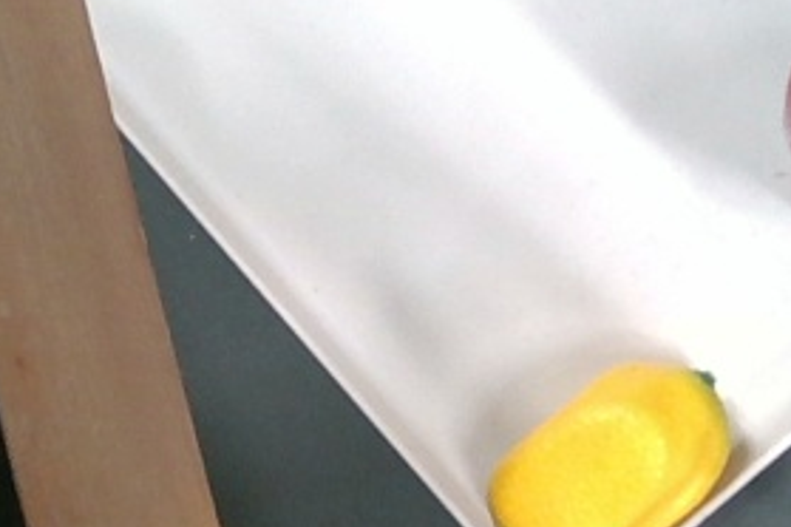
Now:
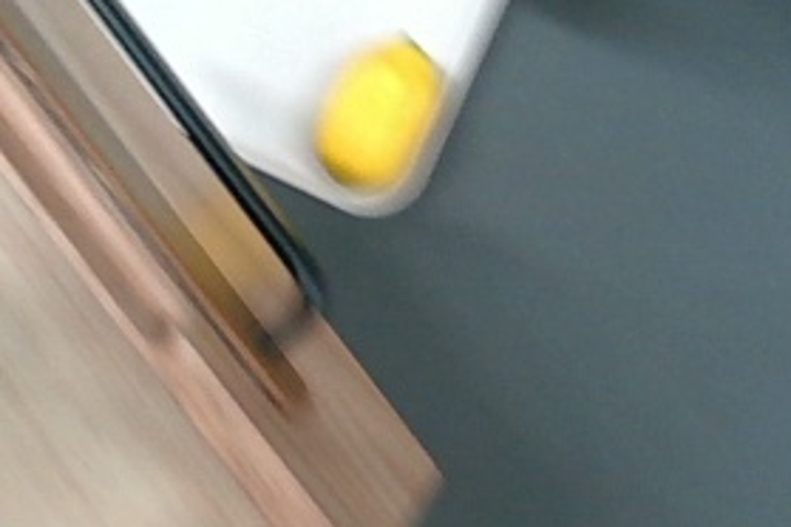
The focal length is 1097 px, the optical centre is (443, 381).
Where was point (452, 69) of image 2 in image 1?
[751, 430]
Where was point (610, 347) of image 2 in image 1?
out of view
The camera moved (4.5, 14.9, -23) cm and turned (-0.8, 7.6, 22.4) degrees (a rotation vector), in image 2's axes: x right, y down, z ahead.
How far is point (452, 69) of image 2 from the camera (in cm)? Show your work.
In image 1: (751, 430)
Lens distortion: small
Corrected for the turn = (751, 430) rotated by (0.8, -7.6, -22.4) degrees = (595, 324)
Shift in y = 324 - 69 = 255 px
Pixels from centre = 324 - 381 = -57 px
Depth = (focal length * move down - pixels from centre * move ahead) / shift = (1097 * 14.9 - (-57) * (-23)) / 255 = (16345.3 - 1311) / 255 = 15034.3 / 255 = 59.0 cm
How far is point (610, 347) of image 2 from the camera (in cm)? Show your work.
In image 1: out of view, so can't triangulate
Depth by eye ≈ 60.6 cm
